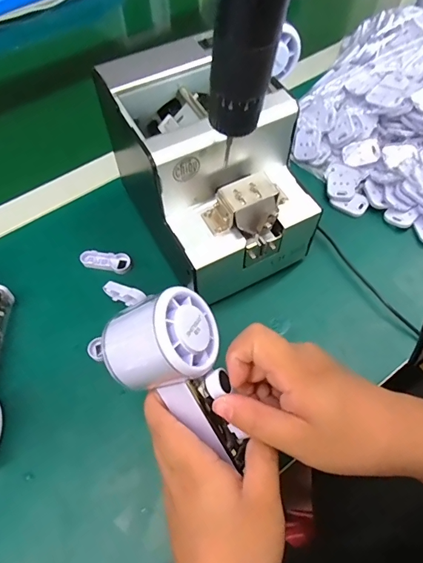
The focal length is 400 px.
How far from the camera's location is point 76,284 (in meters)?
0.39

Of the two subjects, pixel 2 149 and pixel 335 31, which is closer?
pixel 2 149

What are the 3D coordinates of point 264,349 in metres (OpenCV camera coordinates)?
(0.031, 0.040, 0.232)

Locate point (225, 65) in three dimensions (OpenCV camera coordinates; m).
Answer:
(0.008, -0.116, 0.211)

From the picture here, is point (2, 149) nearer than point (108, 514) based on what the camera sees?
No

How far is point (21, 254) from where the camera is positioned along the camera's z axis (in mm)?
399

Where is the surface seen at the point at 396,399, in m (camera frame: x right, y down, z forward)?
(0.120, 0.077, 0.257)

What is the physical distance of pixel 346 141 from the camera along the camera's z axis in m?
0.46

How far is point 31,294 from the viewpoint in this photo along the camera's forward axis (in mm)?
382

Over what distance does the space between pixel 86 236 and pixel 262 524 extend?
314 millimetres

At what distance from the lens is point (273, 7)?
0.19 m

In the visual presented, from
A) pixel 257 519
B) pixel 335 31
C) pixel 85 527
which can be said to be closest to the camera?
pixel 257 519

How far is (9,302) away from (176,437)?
22.3cm

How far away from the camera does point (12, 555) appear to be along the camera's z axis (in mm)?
283

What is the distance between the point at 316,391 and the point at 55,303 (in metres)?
0.26

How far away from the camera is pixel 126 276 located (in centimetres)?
39.8

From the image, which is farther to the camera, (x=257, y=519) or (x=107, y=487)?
(x=107, y=487)

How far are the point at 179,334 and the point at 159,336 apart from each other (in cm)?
1.3

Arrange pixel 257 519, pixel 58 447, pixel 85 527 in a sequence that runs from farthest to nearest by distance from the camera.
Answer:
pixel 58 447
pixel 85 527
pixel 257 519

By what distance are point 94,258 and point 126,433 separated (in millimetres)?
172

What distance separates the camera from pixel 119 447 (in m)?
0.32

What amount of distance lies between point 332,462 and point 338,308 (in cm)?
18.6

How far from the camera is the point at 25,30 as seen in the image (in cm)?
75.9
